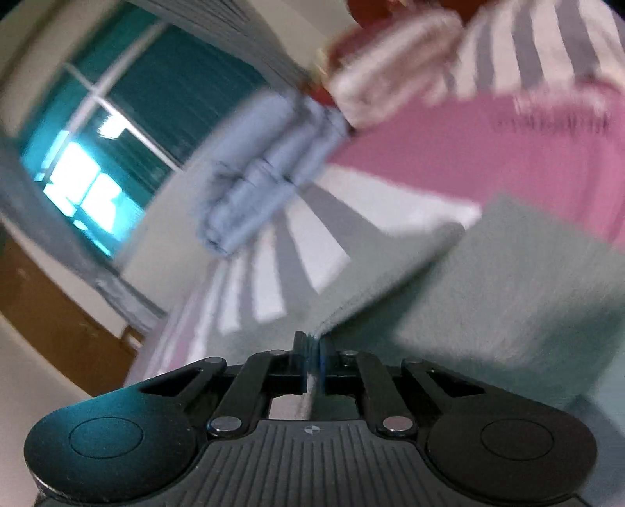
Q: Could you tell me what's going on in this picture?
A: A black two-fingered gripper is over a grey cloth on a striped bed, with folded fabrics, a pink cloth and a curtained window behind it.
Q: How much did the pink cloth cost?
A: Can't tell from the photo.
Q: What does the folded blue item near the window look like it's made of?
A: Fabric
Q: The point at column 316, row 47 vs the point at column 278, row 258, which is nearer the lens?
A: the point at column 278, row 258
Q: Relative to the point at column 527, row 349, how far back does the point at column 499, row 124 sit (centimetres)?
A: about 15.2 cm
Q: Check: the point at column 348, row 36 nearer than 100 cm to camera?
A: yes
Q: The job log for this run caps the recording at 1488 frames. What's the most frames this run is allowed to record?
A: The recording is capped at 1488 frames.
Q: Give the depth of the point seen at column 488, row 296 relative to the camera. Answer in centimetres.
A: about 16.4 cm
